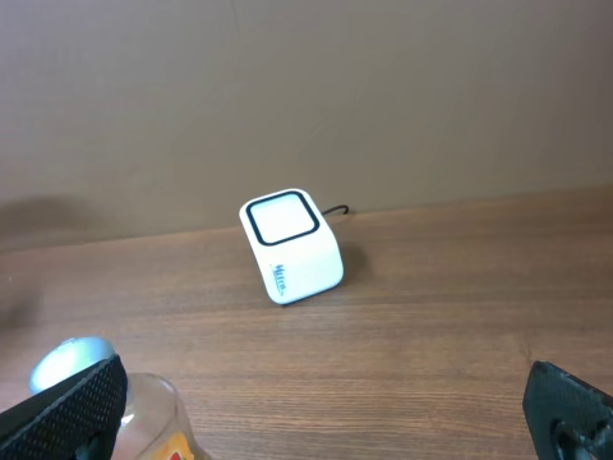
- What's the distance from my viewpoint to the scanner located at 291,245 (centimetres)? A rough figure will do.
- 45 cm
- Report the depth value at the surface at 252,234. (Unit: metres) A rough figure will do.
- 0.47 m
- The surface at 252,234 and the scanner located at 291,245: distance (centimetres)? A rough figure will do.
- 5 cm
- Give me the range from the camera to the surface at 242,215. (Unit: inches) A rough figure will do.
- 20 in
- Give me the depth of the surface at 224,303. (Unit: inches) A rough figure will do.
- 19 in
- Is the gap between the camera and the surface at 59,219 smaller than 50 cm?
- no
